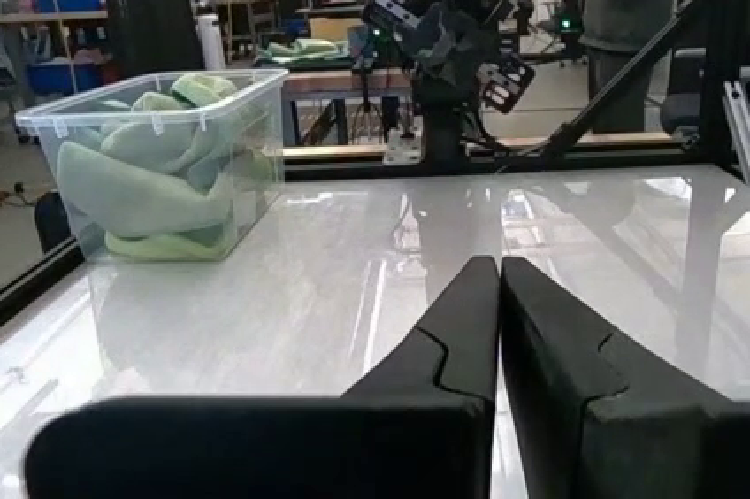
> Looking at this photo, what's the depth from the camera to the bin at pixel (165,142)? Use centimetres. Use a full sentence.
The camera sees the bin at pixel (165,142) at a depth of 52.4 cm.
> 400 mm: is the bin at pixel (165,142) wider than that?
No
